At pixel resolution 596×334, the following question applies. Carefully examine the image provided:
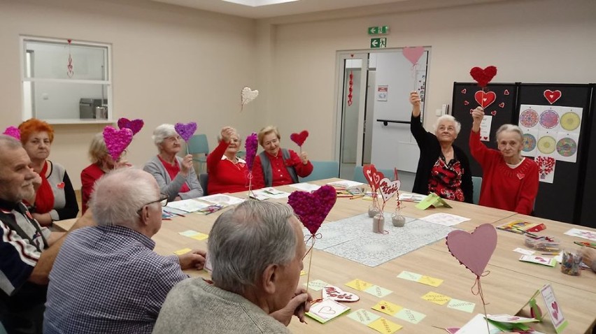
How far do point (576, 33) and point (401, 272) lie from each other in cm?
439

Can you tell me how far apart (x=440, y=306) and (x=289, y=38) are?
22.1ft

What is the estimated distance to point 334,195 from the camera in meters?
1.86

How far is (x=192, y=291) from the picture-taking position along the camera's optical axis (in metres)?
1.13

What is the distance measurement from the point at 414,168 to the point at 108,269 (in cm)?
732

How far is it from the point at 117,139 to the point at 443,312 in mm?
2121

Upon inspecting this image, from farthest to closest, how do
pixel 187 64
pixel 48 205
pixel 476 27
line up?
pixel 187 64 → pixel 476 27 → pixel 48 205

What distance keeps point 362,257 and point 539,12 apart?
4.47 m

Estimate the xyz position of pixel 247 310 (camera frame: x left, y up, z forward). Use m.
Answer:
(0.12, -0.34, 1.08)

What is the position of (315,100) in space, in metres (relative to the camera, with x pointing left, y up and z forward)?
(-0.30, 1.12, 7.66)

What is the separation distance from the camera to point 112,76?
639cm

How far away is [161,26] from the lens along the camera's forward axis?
6871mm

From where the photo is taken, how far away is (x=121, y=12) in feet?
21.0

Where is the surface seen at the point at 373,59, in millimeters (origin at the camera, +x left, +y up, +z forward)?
(-1361, 1926, 8203)

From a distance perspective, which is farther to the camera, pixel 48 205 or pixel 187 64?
pixel 187 64

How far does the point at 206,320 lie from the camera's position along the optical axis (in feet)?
3.51

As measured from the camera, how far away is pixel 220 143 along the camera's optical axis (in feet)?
13.1

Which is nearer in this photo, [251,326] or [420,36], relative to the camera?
[251,326]

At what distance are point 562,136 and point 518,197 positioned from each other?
75.3 inches

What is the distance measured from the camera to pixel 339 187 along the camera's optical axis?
409cm

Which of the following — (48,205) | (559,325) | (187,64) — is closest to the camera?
(559,325)

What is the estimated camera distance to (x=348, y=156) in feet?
26.6

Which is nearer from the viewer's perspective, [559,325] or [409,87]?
[559,325]
